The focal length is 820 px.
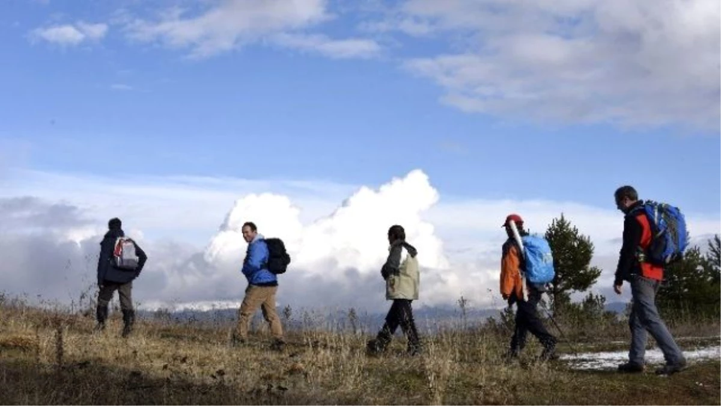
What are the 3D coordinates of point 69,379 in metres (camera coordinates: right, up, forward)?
(-2.89, -1.75, 8.14)

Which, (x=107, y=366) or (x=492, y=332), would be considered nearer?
(x=107, y=366)

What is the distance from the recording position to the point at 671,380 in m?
8.53

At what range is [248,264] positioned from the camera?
39.1 ft

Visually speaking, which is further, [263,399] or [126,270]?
[126,270]

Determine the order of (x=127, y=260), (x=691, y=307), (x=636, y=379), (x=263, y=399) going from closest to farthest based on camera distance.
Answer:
(x=263, y=399)
(x=636, y=379)
(x=127, y=260)
(x=691, y=307)

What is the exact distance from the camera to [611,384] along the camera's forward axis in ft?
27.3

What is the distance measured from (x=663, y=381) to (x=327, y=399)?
3.59 metres

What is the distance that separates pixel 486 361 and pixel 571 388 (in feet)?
6.93

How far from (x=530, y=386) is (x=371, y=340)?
3232 millimetres

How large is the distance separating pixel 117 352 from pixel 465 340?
19.2ft

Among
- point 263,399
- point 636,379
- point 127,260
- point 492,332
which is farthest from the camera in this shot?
point 492,332

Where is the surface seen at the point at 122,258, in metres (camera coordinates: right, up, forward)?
(-3.68, -0.86, 12.69)

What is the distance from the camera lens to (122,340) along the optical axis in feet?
37.3

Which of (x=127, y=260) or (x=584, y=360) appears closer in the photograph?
(x=584, y=360)

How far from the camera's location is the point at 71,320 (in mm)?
14586

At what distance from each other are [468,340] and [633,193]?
458cm

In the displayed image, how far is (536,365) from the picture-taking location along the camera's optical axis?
353 inches

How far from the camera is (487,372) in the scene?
8906 millimetres

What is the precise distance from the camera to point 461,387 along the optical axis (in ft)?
27.1

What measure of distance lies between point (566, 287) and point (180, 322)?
1815 centimetres

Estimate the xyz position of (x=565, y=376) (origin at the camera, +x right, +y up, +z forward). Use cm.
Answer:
(219, -185, 875)

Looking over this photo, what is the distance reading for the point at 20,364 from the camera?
9078mm
